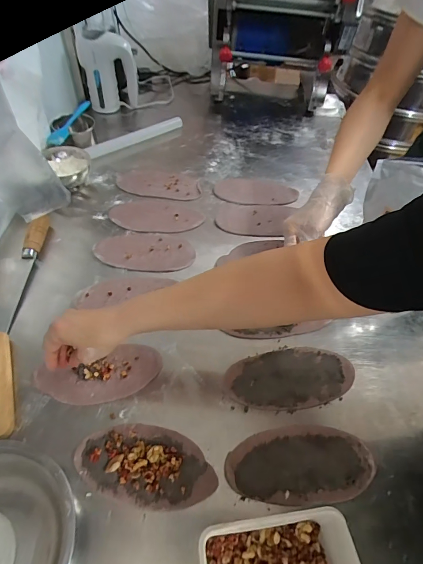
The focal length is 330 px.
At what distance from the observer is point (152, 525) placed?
37.6 cm

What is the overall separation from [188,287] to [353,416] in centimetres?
31.1

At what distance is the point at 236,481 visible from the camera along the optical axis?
40.6 cm

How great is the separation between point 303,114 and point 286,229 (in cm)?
65.2

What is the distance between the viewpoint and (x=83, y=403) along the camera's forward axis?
445 mm

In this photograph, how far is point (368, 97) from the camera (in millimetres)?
574

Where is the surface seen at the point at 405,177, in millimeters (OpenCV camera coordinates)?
(256, -138, 441)

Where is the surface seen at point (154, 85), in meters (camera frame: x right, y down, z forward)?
(-0.175, -0.606, 1.029)

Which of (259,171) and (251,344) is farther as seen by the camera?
(259,171)

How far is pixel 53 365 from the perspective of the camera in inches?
16.64

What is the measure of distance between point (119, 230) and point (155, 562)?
508mm

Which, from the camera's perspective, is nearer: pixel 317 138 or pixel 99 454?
pixel 99 454

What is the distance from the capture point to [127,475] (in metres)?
0.394

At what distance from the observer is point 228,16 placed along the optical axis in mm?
811

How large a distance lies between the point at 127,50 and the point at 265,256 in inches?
29.77

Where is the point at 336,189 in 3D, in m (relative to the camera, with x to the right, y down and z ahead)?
(0.198, -0.146, 0.531)

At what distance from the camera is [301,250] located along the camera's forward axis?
1.080 feet

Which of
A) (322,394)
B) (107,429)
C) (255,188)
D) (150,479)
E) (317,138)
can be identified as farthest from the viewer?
(317,138)

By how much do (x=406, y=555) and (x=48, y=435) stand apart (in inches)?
17.47

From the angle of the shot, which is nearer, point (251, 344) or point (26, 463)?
point (26, 463)

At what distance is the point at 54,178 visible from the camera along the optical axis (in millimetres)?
558

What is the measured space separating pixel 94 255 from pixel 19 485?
13.99 inches

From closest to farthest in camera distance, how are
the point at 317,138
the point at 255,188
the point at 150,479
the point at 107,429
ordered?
the point at 150,479 → the point at 107,429 → the point at 255,188 → the point at 317,138
